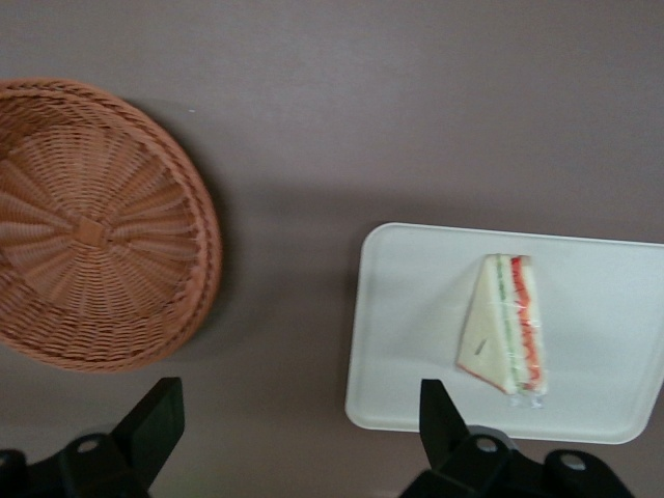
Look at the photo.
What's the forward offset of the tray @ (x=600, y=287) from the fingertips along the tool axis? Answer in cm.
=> 28.7 centimetres
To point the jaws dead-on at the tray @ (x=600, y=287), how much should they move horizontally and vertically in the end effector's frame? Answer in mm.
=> right: 315 millimetres and down: 34 millimetres
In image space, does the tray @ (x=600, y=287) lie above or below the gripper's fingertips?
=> above
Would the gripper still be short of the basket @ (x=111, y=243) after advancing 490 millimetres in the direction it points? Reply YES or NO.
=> NO
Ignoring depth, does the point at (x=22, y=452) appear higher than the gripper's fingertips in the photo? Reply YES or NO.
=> NO
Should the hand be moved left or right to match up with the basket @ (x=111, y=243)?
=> left
